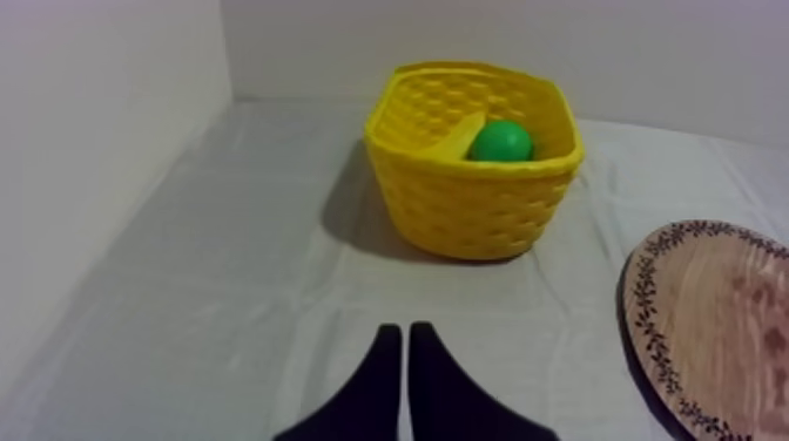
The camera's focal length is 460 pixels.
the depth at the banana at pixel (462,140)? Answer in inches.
20 in
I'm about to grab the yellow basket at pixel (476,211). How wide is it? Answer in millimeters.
175 mm
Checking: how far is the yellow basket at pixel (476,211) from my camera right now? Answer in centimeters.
36 cm
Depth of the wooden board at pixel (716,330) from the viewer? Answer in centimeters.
32 cm
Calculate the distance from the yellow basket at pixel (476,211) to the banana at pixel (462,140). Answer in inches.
7 in
